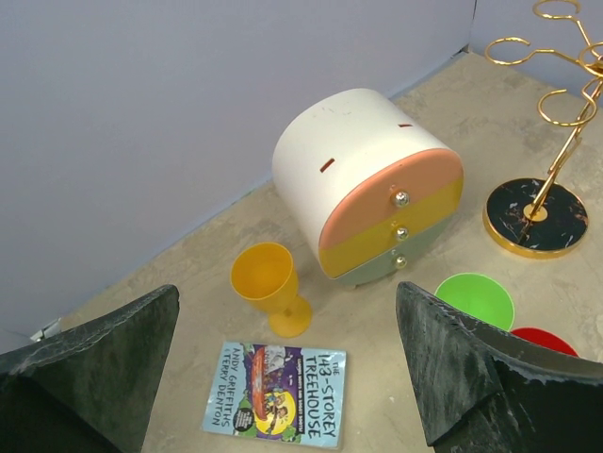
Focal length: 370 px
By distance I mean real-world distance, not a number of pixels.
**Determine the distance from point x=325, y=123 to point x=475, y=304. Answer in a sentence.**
Measured point to point, point x=325, y=123 and point x=475, y=304 are 29.9 cm apart.

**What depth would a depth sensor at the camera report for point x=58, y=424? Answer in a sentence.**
Seen from the camera, point x=58, y=424 lies at a depth of 7.5 cm.

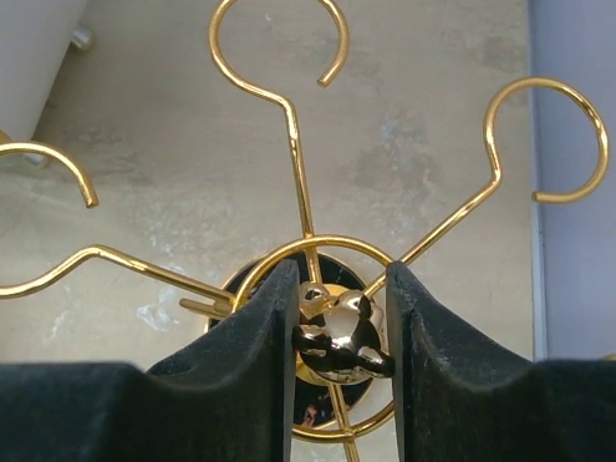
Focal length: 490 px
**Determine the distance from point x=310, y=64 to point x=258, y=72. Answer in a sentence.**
Measured point to point, point x=310, y=64 and point x=258, y=72 are 5.5 cm apart.

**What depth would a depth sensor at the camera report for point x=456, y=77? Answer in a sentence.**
Seen from the camera, point x=456, y=77 lies at a depth of 50.7 cm.

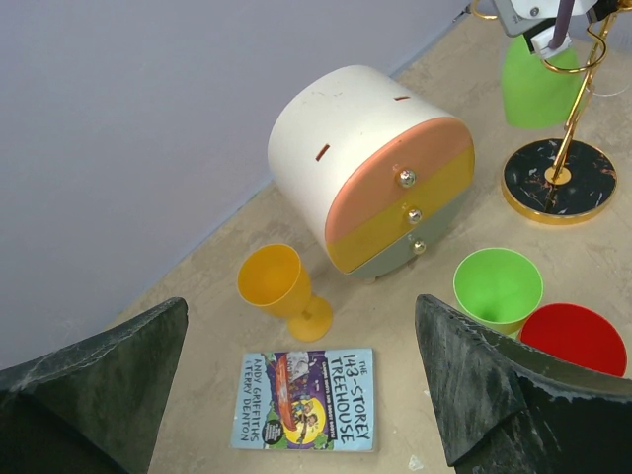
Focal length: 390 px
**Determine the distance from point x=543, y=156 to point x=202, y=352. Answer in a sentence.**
Measured point to point, point x=543, y=156 and point x=202, y=352 are 63.6 cm apart.

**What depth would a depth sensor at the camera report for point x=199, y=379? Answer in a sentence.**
Seen from the camera, point x=199, y=379 lies at a depth of 60.6 cm.

